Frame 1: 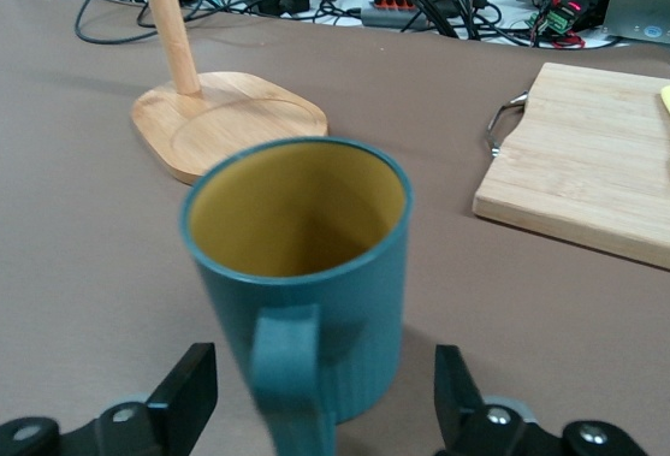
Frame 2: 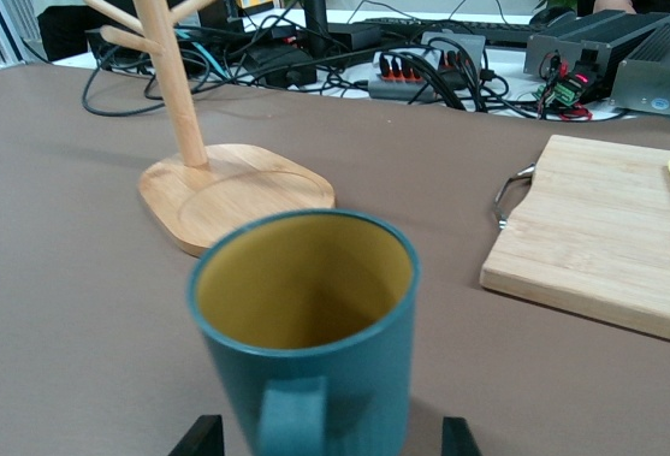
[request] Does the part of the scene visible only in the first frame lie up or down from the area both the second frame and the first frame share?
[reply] Down.
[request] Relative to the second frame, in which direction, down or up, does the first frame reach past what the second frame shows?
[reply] Down.
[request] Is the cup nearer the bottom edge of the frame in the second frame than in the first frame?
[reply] Yes.
